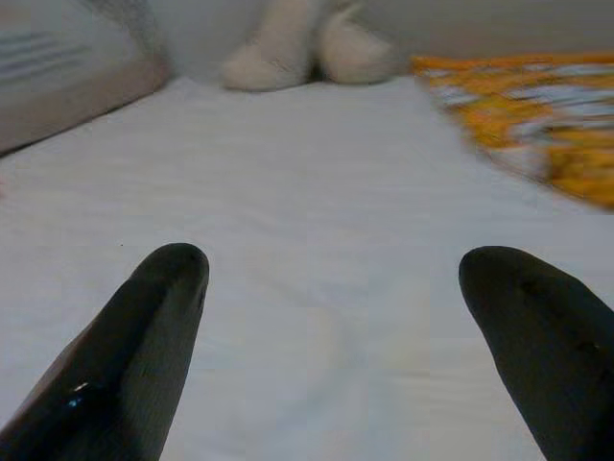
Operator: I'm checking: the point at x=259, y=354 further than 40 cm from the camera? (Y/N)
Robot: N
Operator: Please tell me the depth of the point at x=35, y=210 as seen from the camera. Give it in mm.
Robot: Roughly 492 mm
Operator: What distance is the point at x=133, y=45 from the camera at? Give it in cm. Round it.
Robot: Roughly 103 cm
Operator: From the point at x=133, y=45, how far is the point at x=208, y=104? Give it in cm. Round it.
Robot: Roughly 32 cm
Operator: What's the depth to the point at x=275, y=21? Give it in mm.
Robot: Roughly 978 mm
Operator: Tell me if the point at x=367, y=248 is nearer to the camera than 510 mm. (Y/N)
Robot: Y
